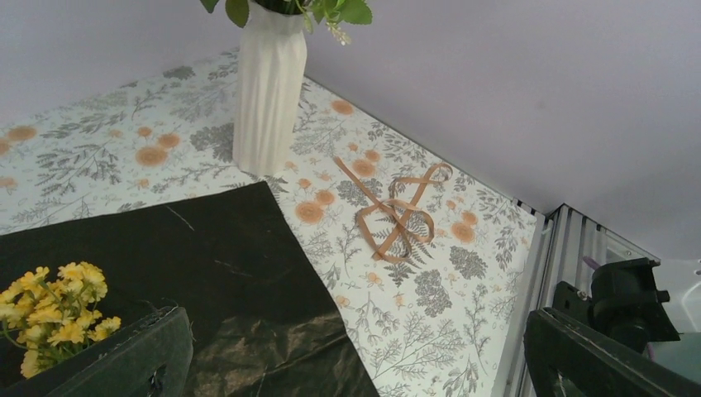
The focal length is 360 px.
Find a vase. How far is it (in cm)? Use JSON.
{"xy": [274, 45], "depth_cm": 40.6}
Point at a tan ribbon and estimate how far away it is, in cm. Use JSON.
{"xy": [385, 206], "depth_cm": 56.8}
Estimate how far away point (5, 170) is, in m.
0.430
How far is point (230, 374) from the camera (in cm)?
35.0
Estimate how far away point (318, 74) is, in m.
0.834
